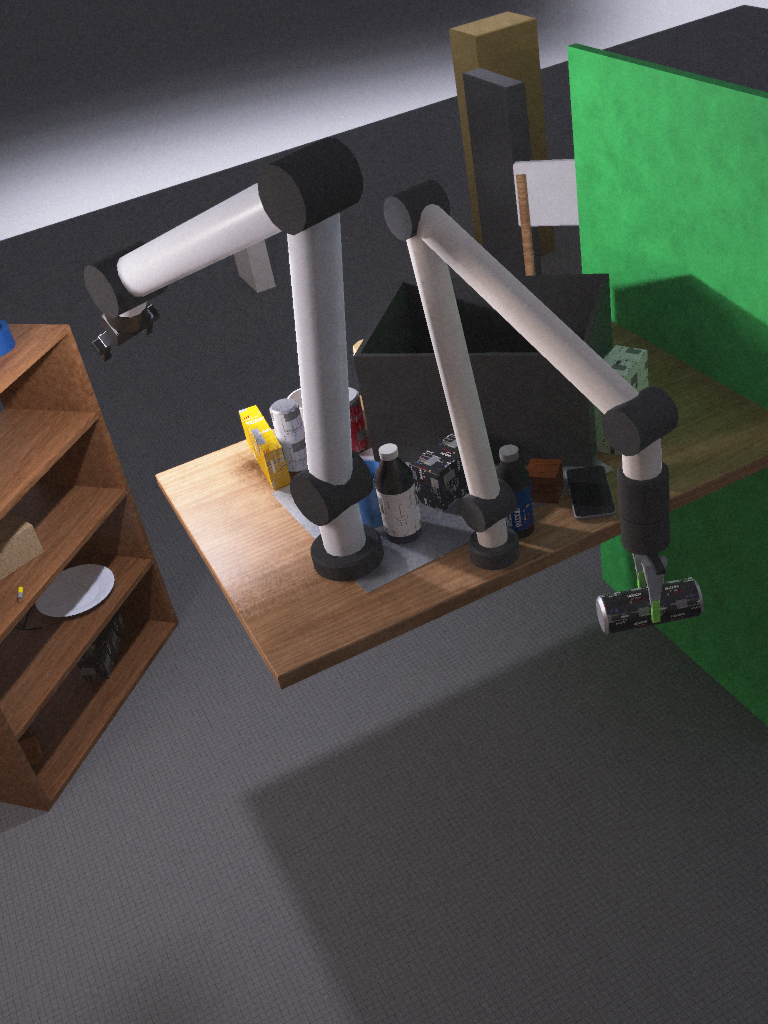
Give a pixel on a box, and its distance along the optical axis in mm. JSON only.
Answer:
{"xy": [440, 475], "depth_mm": 1842}

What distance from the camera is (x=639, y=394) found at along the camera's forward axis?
1.315 metres

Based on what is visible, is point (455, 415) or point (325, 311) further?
point (455, 415)

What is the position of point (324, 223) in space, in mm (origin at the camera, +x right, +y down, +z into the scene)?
(-74, -359, 1376)

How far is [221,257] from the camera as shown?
1543 mm

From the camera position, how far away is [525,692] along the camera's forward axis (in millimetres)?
2587

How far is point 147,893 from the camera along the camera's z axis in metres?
2.308

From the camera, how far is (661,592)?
1470mm

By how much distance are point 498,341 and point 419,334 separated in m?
0.159

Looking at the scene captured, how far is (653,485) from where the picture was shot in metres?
1.339

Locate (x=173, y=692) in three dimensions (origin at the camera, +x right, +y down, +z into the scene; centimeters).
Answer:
(-53.1, 45.5, 278.8)

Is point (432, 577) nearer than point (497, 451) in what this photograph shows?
Yes

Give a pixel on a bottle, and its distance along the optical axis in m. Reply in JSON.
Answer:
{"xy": [397, 497], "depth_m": 1.771}

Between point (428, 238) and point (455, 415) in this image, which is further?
point (455, 415)

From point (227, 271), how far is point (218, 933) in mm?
3364

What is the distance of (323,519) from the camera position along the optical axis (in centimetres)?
170.2

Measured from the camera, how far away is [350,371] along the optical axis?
399.7 cm

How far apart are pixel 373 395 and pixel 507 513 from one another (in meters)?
0.389

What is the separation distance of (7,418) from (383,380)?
115.6 centimetres
